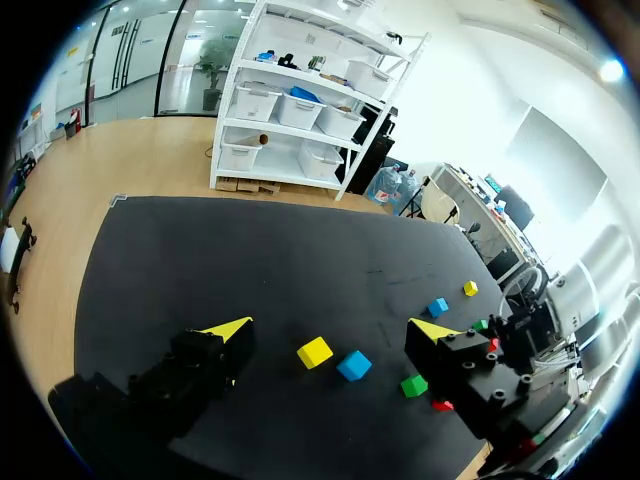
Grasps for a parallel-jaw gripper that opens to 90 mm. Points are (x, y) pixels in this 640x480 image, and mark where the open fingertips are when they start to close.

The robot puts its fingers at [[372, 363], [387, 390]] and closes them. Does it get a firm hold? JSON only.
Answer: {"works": false, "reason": "misses"}

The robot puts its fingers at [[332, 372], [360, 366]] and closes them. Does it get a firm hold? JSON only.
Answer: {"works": false, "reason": "finger_hits_object"}

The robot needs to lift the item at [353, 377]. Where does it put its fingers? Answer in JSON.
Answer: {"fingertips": [[337, 353], [363, 380]]}

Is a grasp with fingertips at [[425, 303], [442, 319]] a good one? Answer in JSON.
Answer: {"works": true}

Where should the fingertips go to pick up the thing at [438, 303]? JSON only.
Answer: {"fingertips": [[433, 296], [436, 325]]}

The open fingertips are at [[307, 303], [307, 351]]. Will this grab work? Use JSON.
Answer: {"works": false, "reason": "finger_hits_object"}

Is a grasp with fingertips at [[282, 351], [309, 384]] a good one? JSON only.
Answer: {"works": false, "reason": "misses"}

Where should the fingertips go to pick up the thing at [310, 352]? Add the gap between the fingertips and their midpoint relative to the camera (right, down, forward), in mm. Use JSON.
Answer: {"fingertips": [[305, 338], [319, 371]], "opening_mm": 50, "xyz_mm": [-23, 145, 250]}

